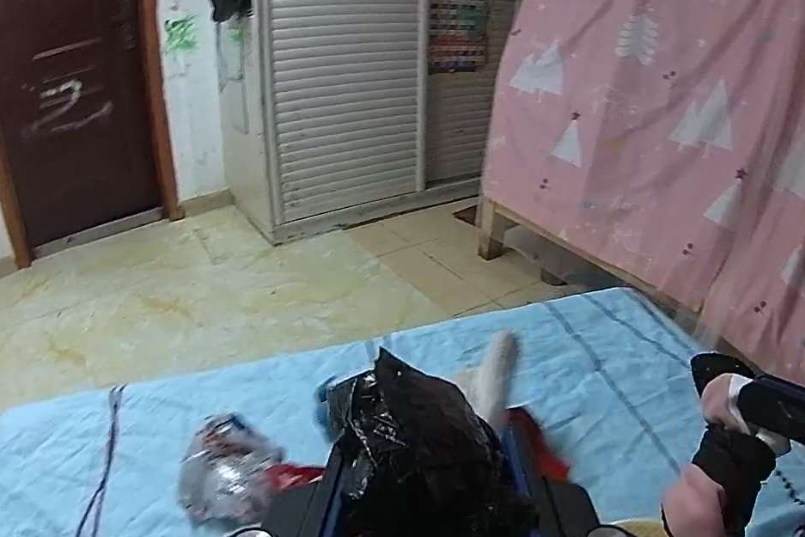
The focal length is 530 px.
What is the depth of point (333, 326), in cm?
170.3
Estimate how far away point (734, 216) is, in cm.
124.5
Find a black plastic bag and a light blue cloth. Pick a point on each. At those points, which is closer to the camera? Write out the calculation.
Black plastic bag: pixel (436, 509), depth ≈ 9.4 cm
Light blue cloth: pixel (604, 378), depth ≈ 38.9 cm
Comparison: 9.4 < 38.9
Answer: black plastic bag
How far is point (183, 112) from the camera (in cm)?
218.0
